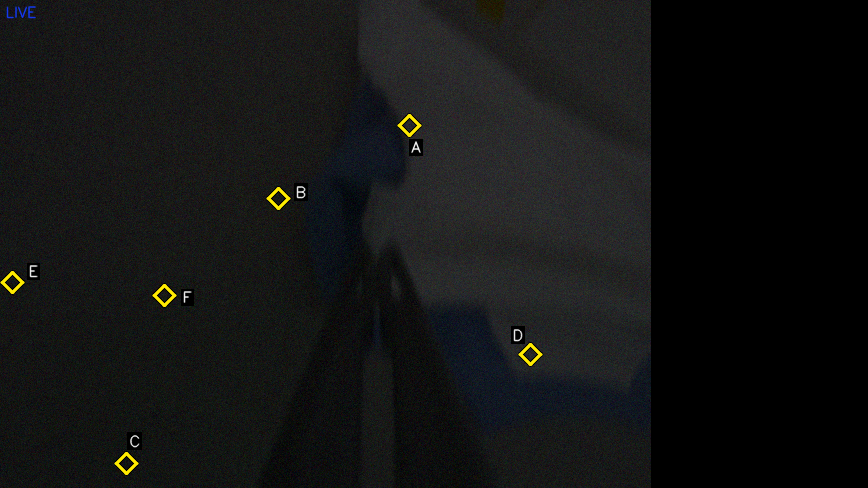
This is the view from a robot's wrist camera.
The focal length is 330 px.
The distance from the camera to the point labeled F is 0.12 m.
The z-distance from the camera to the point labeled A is 0.17 m.
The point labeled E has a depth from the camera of 0.11 m.
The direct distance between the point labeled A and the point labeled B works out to 0.08 m.
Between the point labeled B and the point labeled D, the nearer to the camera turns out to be the point labeled B.
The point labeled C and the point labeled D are 0.19 m apart.
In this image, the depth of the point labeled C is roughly 0.11 m.
